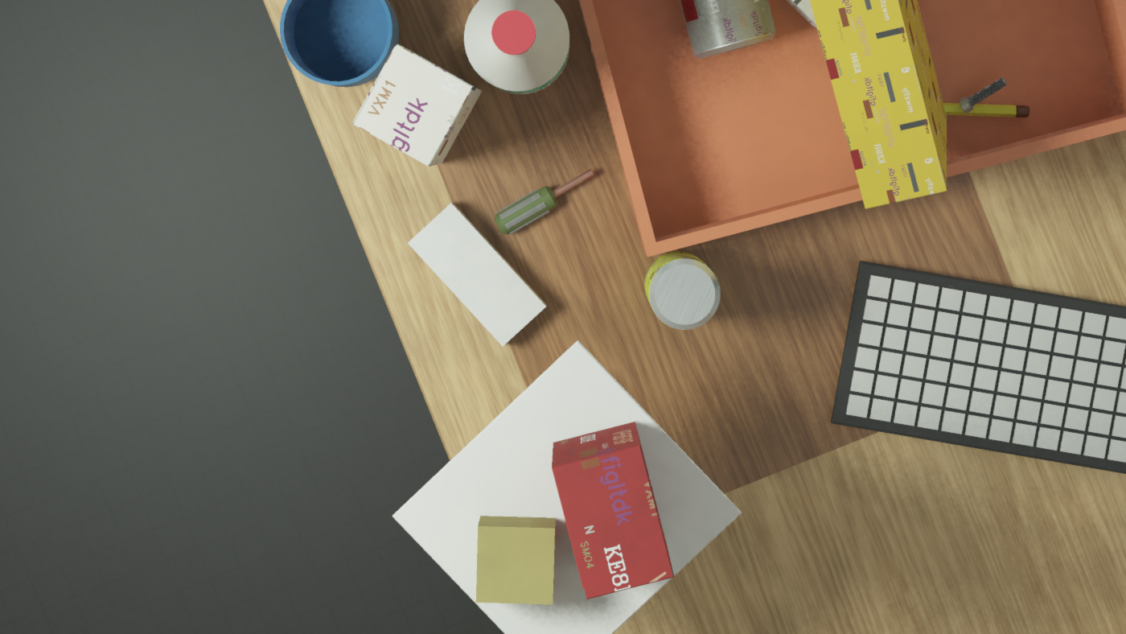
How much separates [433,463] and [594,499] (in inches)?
51.21

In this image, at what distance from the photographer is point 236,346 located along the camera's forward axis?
3.190 metres

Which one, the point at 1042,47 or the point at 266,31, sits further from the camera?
the point at 266,31

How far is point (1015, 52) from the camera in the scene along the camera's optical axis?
2223mm

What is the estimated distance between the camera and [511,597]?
6.620 ft

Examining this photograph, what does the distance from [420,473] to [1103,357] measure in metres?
1.146

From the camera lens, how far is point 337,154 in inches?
87.94

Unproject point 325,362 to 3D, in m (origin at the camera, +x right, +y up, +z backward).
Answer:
(-0.268, -0.051, -3.191)

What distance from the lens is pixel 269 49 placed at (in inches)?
124.75

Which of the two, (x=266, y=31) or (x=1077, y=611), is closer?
(x=1077, y=611)

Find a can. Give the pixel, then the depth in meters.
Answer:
[682,290], 2.105 meters

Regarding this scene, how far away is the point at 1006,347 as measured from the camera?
2227mm

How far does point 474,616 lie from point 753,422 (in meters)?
1.028

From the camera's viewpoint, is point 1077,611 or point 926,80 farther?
point 1077,611

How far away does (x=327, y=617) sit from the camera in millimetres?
3210

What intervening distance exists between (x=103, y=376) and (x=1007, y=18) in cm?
133.6

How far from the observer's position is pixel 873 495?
7.382 feet

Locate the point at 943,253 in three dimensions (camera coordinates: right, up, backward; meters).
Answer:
(0.300, 0.050, -2.237)

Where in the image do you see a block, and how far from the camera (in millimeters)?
(515, 560), 2016 millimeters
